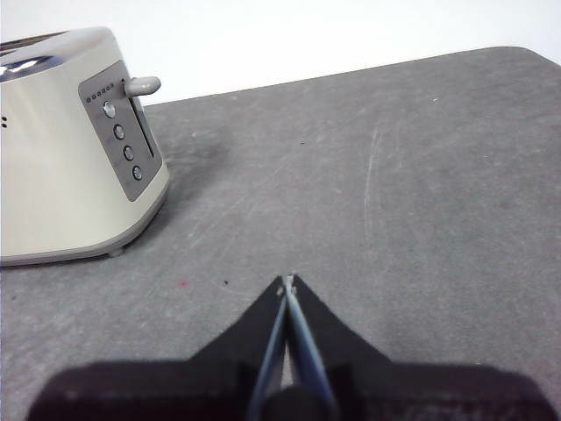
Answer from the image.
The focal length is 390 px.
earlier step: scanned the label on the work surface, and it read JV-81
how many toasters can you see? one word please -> one
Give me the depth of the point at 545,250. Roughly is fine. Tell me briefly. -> 28cm.
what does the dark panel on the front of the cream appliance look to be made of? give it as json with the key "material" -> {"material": "metal"}
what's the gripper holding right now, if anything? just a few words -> nothing, it's empty
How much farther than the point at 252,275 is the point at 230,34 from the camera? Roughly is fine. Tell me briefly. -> About 39cm further away.
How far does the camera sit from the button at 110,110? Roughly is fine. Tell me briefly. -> Around 34cm.
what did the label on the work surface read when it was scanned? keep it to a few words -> it read JV-81
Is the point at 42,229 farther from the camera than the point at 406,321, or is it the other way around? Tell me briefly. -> the point at 42,229
